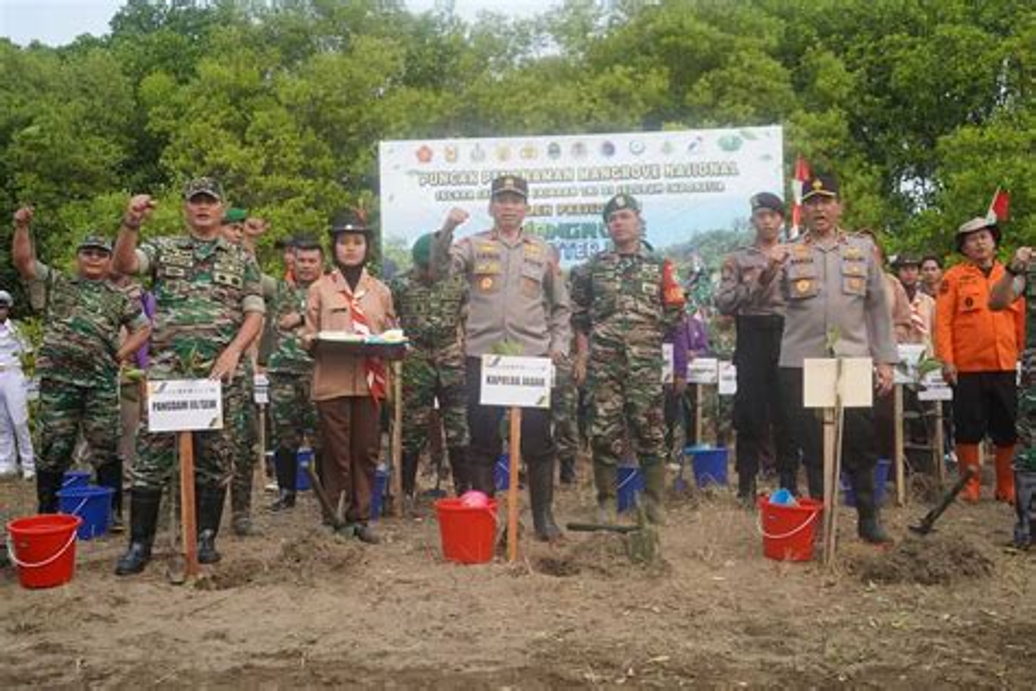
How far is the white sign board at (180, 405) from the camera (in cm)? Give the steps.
Opposite edges: (146, 405), (222, 405)
Physical size ≈ 39.3 cm
Apparent size = 222 - 146 = 76 px
Focal length ≈ 960 px
Depth = focal length × physical size / apparent size = 960 × 39.3 / 76 = 496.4 cm
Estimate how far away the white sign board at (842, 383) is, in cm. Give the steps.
Opposite edges: (803, 383), (873, 383)
Physical size ≈ 38.5 cm
Apparent size = 873 - 803 = 70 px
Depth = focal length × physical size / apparent size = 960 × 38.5 / 70 = 528.0 cm
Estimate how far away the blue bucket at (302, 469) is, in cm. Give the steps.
Opposite edges: (305, 447), (302, 491)
Physical size ≈ 35.5 cm
Apparent size = √((305 - 302)² + (491 - 447)²) = 44 px
Depth = focal length × physical size / apparent size = 960 × 35.5 / 44 = 774.5 cm
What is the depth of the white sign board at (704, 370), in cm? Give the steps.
Opposite edges: (687, 370), (718, 370)
Physical size ≈ 26.3 cm
Apparent size = 718 - 687 = 31 px
Depth = focal length × physical size / apparent size = 960 × 26.3 / 31 = 814.5 cm
